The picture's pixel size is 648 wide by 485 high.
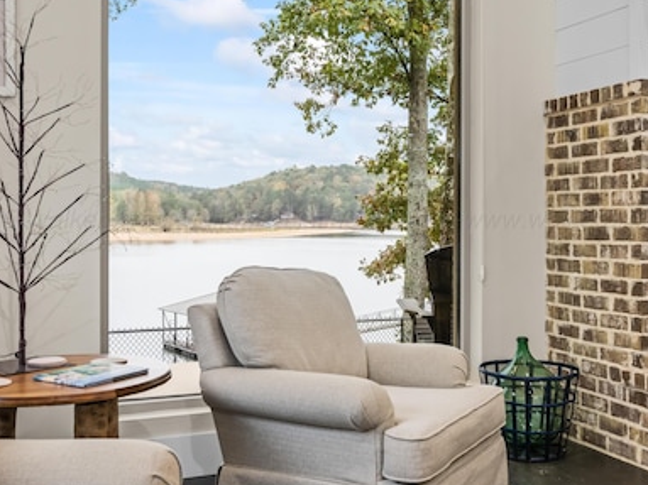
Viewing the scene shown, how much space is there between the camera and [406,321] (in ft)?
13.2

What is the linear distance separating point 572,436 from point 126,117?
8.01 ft

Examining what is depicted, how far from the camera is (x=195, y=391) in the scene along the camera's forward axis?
11.7ft

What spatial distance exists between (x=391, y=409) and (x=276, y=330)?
1.68 feet

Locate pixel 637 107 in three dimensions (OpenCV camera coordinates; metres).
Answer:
(1.31, -0.56, 3.46)

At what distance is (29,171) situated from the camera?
125 inches

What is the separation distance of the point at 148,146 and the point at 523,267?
1817 millimetres

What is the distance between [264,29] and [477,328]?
1675 mm

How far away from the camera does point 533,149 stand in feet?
13.2

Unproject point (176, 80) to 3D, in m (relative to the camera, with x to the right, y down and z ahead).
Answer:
(-0.62, -0.68, 3.58)

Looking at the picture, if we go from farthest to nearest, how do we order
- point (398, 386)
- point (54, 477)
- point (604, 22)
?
point (604, 22) → point (398, 386) → point (54, 477)

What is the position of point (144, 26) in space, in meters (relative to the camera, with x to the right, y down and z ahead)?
(-0.74, -0.89, 3.51)

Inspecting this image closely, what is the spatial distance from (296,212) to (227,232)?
33 centimetres

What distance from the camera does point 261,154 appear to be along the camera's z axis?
372cm

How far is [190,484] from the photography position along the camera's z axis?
334cm

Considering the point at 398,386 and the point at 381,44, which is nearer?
the point at 398,386

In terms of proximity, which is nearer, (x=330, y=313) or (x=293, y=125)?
(x=330, y=313)

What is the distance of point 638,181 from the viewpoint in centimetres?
346

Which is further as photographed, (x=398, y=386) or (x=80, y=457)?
(x=398, y=386)

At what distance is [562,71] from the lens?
3995mm

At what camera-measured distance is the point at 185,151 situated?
11.8 ft

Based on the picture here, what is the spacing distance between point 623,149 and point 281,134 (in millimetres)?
1479

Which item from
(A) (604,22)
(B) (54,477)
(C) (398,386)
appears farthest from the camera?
(A) (604,22)
